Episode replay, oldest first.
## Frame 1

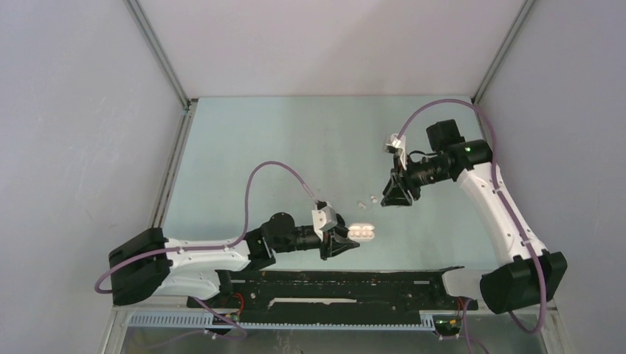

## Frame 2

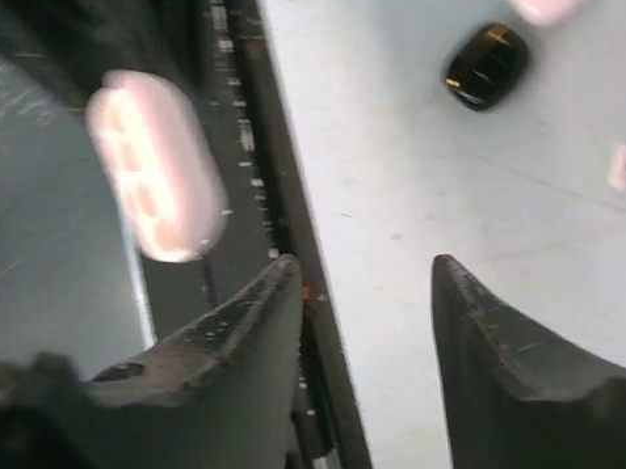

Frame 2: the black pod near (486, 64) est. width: 5.2 centimeters
